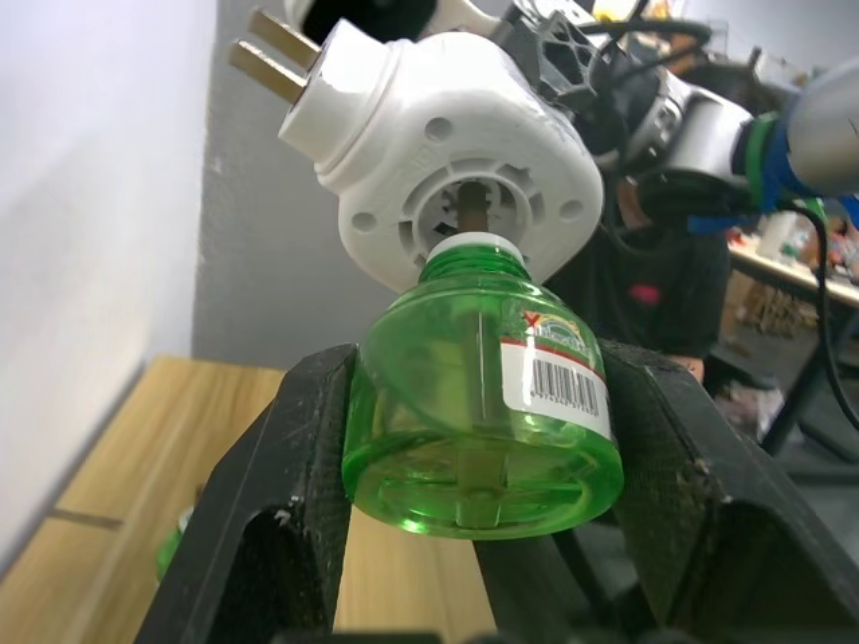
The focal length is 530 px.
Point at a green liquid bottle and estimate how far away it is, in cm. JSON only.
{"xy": [481, 396], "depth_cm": 6.7}
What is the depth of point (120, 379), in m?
0.45
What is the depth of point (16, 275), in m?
0.28
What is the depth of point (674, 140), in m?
0.30
